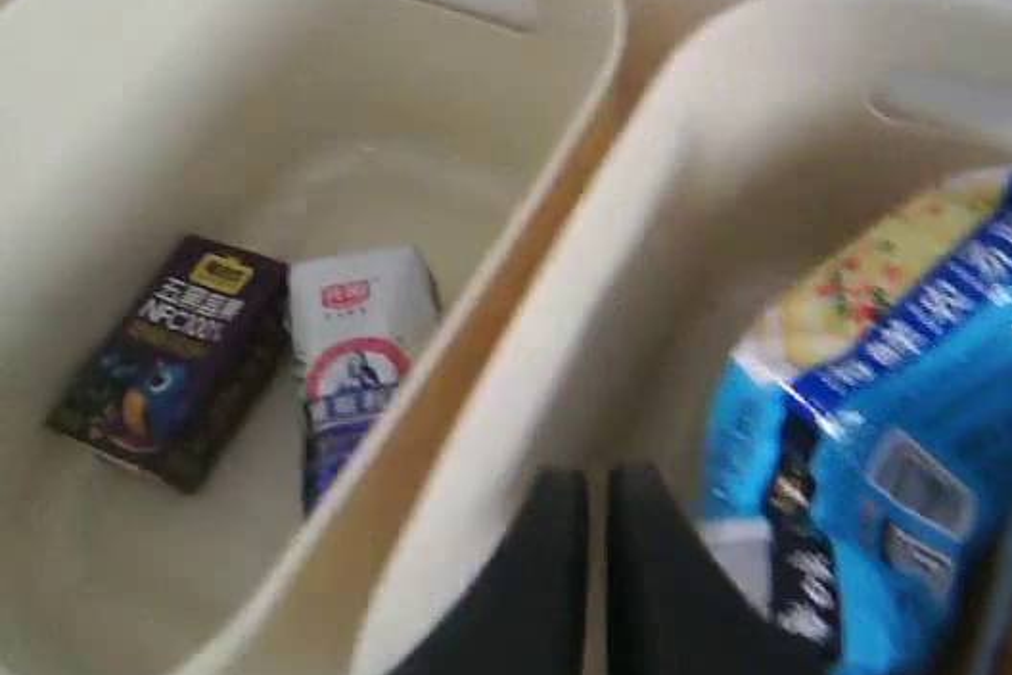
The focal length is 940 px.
Prompt: Give me the width of the small dark purple-black drink carton, please. Give it in inches.
Response: 2.2

Prompt: What is the true 3D distance from the small dark purple-black drink carton at pixel (173, 382) to the circle bin at pixel (288, 58) in inches?
Response: 5.0

Prompt: So how far away from us is the circle bin at pixel (288, 58) in this picture in inches?
Response: 14.1

Prompt: What is the maximum extent of the small dark purple-black drink carton in inches?
Response: 3.5

